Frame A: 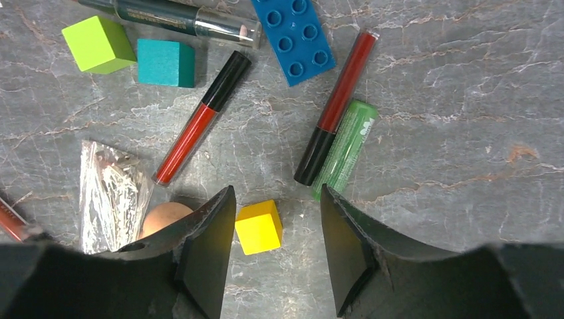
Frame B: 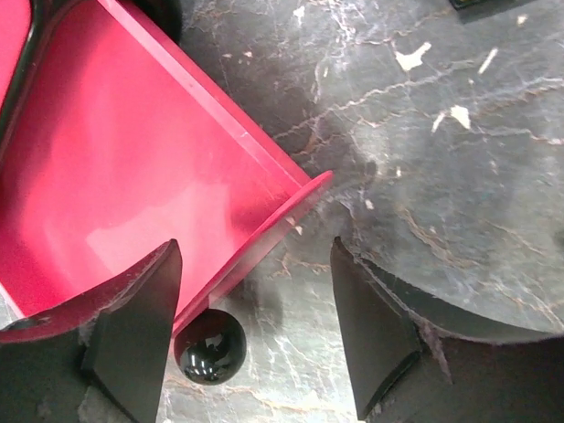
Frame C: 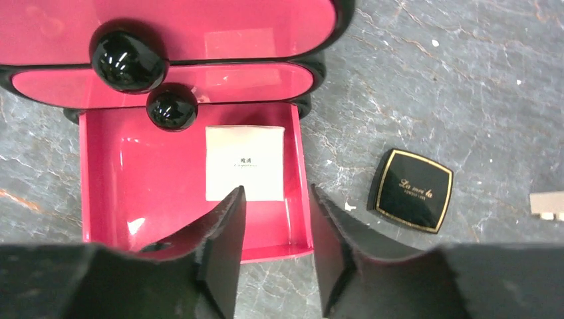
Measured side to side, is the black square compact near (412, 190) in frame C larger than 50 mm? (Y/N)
Y
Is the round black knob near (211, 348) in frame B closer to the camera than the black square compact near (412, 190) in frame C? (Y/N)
Y
